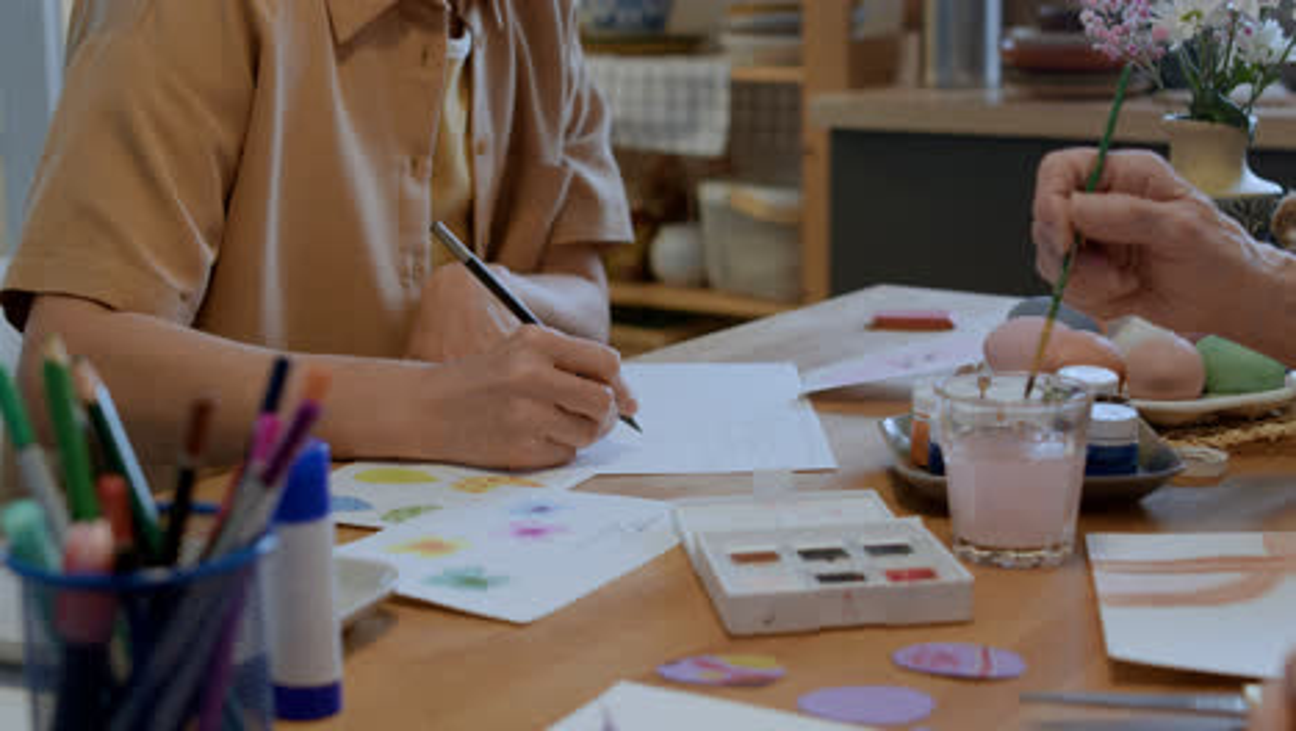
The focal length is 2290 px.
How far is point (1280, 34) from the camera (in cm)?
139.5
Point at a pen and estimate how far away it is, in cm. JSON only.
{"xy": [497, 286], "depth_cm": 132.3}
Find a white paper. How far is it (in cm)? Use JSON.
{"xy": [522, 552], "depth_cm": 112.3}
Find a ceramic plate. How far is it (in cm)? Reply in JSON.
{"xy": [1095, 485], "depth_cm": 116.9}
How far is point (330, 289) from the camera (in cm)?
148.9
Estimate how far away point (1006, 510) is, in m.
1.105
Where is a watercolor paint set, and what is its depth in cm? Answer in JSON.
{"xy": [823, 569], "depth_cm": 105.0}
